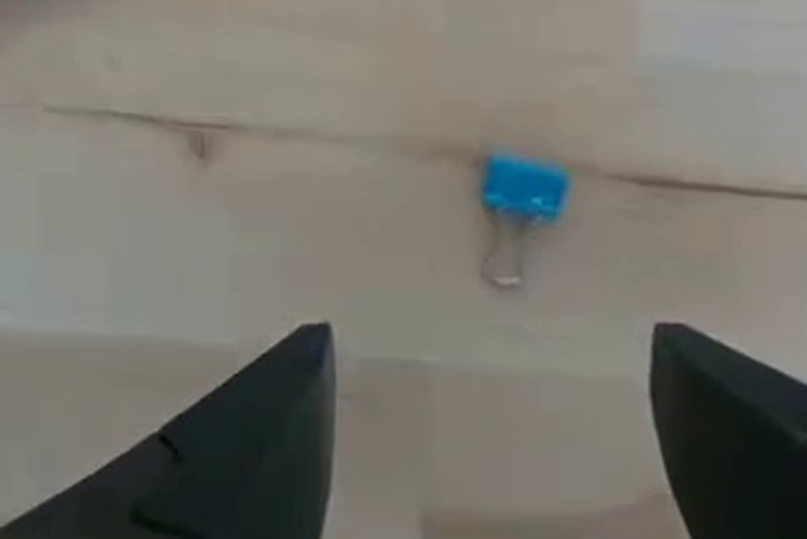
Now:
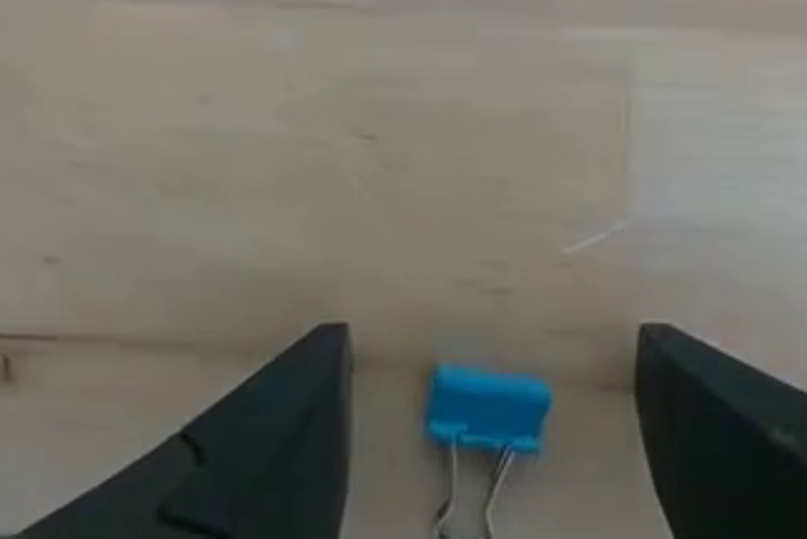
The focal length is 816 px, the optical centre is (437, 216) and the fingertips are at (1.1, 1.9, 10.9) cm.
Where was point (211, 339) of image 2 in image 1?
[341, 134]
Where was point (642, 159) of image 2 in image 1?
[645, 16]
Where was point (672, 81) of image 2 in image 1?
out of view
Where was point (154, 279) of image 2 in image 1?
[303, 91]
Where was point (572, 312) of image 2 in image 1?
[591, 122]
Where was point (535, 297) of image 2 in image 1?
[564, 111]
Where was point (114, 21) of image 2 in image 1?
out of view
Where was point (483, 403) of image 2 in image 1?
[521, 181]
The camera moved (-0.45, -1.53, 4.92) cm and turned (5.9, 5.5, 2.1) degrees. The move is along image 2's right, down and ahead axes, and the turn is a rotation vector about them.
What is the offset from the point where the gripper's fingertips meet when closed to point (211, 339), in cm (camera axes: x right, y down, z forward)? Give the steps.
Same point in image 1: (341, 134)
Lens distortion: small
With the camera's turn undone = (341, 134) rotated by (-5.9, -5.5, -2.1) degrees = (260, 223)
Disparity in y = 223 − 339 = -116 px
Pixels from centre = 223 − 216 = 7 px
Depth = (focal length × move down − pixels from centre × move ahead) / disparity = (816 × (-1.53) − 7 × 4.92) / (-116) = (-1248.48 − 34.44) / (-116) = -1282.92 / (-116) = 11.1 cm
Right of the camera = (x − centre x) × depth / focal length = (211 − 437) × 11.1 / 816 = -3.1 cm
Down from the camera = (y − centre y) × depth / focal length = (339 − 216) × 11.1 / 816 = 1.7 cm
Offset = (right, down, depth) − fingertips = (-3.1, 1.7, 11.1) − (1.1, 1.9, 10.9) = (-4.2, -0.2, 0.2) cm
If I closed now, would that point be between the fingertips? maybe
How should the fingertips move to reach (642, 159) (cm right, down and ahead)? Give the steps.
Same point in image 1: (645, 16)
Lens distortion: small
With the camera's turn undone = (645, 16) rotated by (-5.9, -5.5, -2.1) degrees = (554, 100)
Disparity in x = 554 − 642 = -88 px
Pixels from centre = 554 − 437 = 117 px
Depth = (focal length × move right − pixels from centre × move ahead) / disparity = (816 × (-0.45) − 117 × 4.92) / (-88) = (-367.2 − 575.64) / (-88) = -942.84 / (-88) = 10.7 cm
Right of the camera = (x − centre x) × depth / focal length = (642 − 437) × 10.7 / 816 = 2.7 cm
Down from the camera = (y − centre y) × depth / focal length = (159 − 216) × 10.7 / 816 = -0.7 cm
Offset = (right, down, depth) − fingertips = (2.7, -0.7, 10.7) − (1.1, 1.9, 10.9) = (1.6, -2.6, -0.2) cm
If I closed now, would that point be between the fingertips? no
